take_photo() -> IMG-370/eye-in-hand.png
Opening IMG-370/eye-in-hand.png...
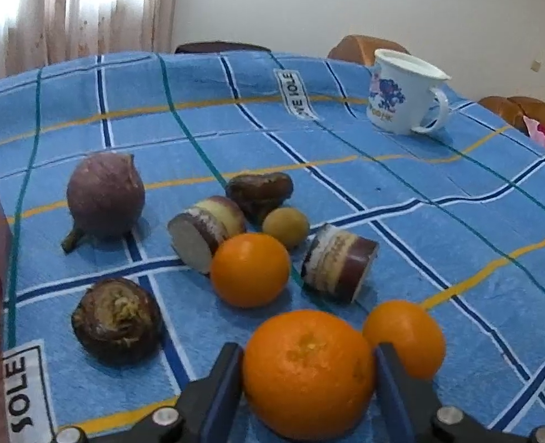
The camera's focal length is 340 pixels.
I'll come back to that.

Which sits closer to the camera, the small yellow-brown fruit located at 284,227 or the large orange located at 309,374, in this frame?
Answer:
The large orange.
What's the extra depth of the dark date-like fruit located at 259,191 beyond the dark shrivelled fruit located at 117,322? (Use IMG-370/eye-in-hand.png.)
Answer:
Approximately 0.084 m.
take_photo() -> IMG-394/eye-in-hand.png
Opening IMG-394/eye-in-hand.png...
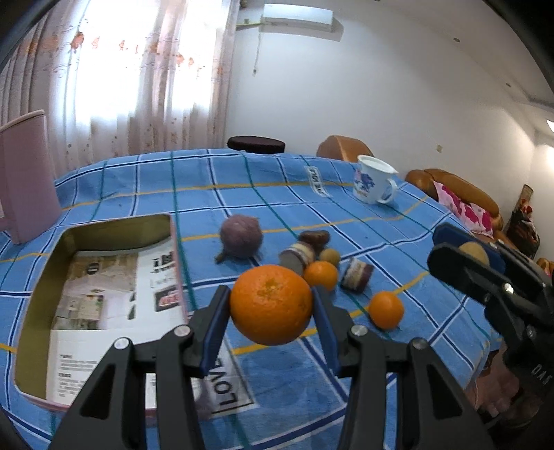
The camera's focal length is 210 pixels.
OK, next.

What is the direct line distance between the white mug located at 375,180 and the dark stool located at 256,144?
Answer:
Approximately 1.729 m.
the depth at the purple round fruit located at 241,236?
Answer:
Approximately 0.218 m.
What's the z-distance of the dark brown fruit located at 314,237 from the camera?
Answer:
Approximately 0.259 m.
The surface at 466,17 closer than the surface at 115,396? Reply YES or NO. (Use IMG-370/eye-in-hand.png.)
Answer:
NO.
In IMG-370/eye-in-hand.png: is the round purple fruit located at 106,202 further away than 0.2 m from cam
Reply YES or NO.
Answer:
NO.
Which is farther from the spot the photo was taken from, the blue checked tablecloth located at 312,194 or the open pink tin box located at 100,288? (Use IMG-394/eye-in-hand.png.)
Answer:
The blue checked tablecloth.
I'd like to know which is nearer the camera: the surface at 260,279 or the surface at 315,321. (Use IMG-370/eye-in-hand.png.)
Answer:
The surface at 315,321.
